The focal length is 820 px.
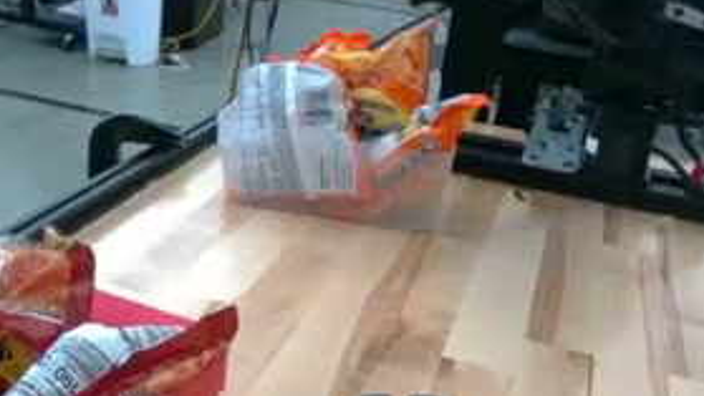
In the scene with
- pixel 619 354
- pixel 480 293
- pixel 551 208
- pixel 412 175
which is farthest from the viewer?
pixel 551 208

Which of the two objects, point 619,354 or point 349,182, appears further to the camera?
point 349,182

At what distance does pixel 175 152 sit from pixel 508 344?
1.140 ft

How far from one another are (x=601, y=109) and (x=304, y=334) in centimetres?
39.0

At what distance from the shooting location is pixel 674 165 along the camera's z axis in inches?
30.42

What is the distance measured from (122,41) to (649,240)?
167.70 inches

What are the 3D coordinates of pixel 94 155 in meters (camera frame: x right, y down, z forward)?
(-0.222, -0.036, 0.706)

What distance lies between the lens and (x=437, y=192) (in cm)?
63.5

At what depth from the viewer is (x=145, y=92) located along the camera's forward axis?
4.038 m

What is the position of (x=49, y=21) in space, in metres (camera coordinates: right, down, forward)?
(-1.757, -1.015, 4.808)

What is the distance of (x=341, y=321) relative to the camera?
19.86 inches

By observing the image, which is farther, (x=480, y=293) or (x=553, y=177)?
(x=553, y=177)

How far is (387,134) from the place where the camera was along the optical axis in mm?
650

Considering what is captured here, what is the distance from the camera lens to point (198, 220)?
61.5 centimetres

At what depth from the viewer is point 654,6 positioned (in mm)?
548

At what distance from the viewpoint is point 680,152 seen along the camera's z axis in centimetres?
80.9

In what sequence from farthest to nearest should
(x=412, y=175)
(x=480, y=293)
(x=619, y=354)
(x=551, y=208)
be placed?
(x=551, y=208) > (x=412, y=175) > (x=480, y=293) > (x=619, y=354)

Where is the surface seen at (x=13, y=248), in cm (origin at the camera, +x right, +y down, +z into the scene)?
(-14.7, 2.2, 34.9)

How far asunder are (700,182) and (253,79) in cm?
41.6

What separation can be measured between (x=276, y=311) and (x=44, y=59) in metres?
4.277

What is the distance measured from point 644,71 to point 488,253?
0.213m

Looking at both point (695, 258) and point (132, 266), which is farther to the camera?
point (695, 258)

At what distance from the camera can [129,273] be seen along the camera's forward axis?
0.529 meters
